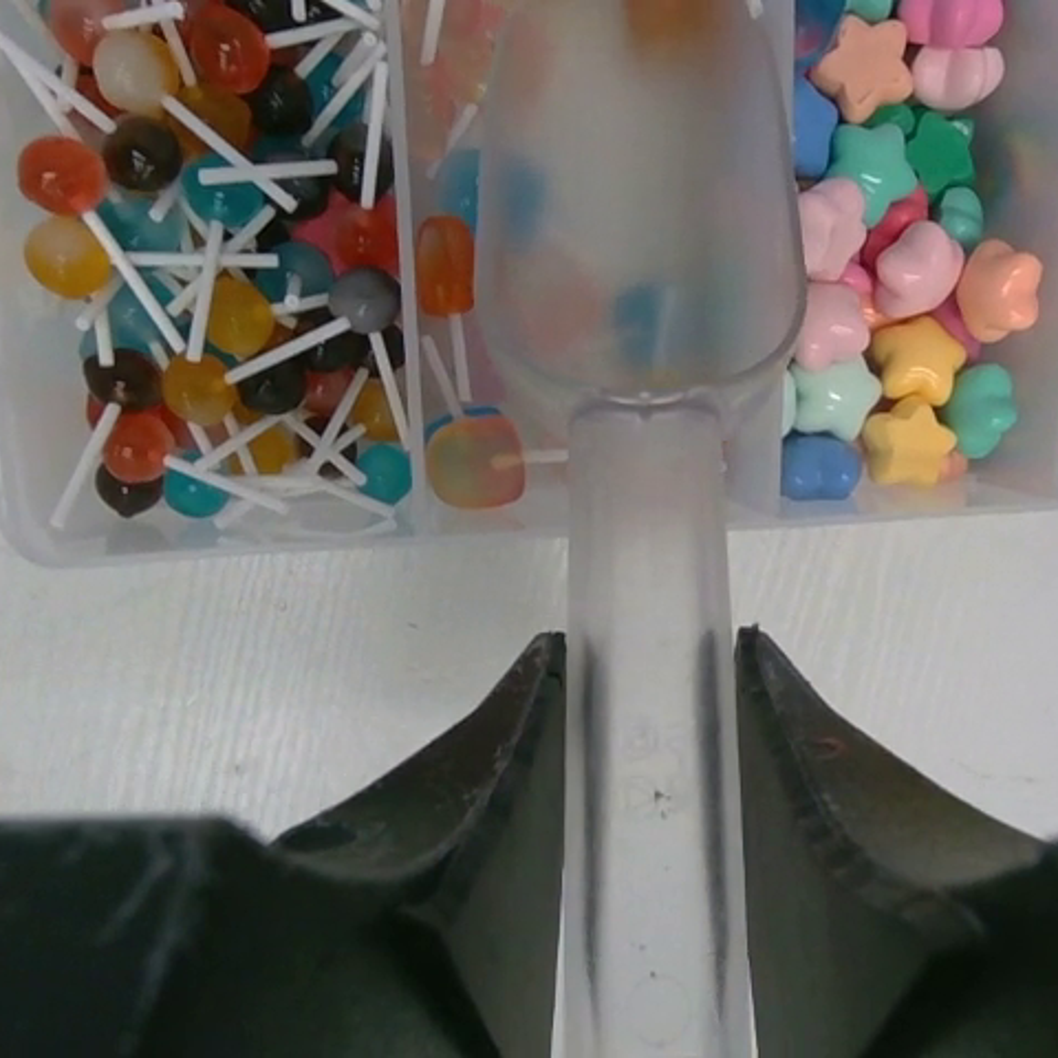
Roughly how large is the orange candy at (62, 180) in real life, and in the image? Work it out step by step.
Actual size ≈ 1.3 cm
Endpoints: (62, 137), (62, 212)
Apparent size = 212 - 137 = 75 px
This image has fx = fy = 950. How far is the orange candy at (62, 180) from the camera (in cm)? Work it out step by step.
Distance from the camera = focal length * actual size / apparent size = 950 * 1.3 / 75 = 16.5 cm
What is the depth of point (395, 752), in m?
0.25
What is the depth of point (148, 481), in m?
0.20
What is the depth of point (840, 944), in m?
0.05
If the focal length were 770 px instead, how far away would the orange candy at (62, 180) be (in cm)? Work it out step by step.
Distance from the camera = focal length * actual size / apparent size = 770 * 1.3 / 75 = 13.3 cm
